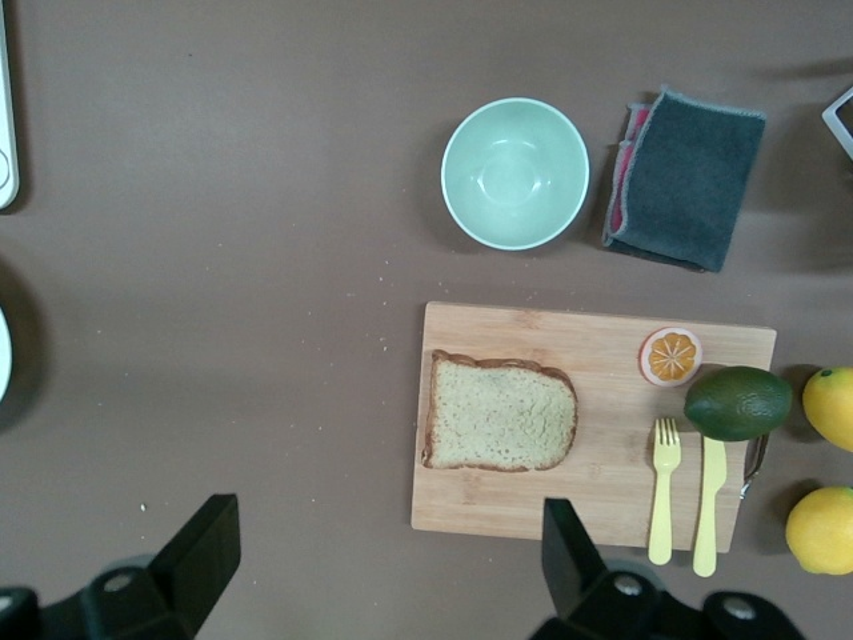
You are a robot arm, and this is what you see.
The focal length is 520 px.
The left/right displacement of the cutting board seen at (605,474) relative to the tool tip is 18.9 centimetres right.
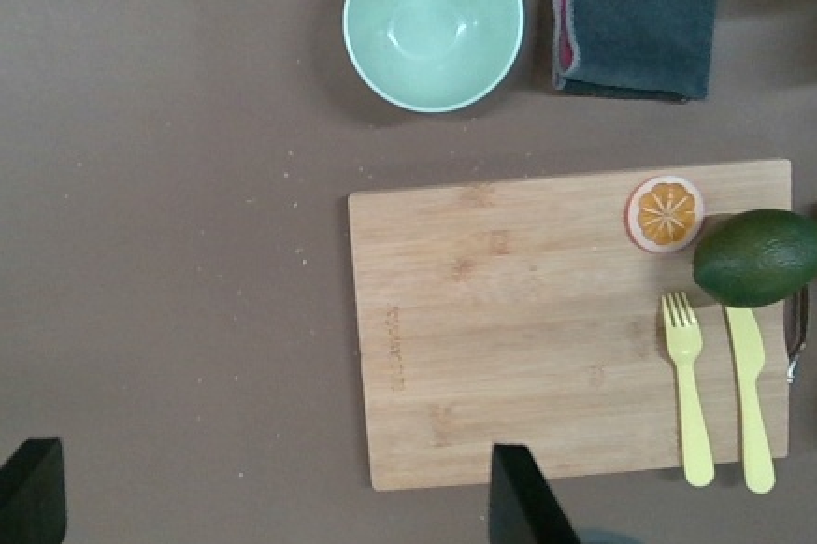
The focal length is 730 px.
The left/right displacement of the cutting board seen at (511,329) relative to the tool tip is 15.0 centimetres right.
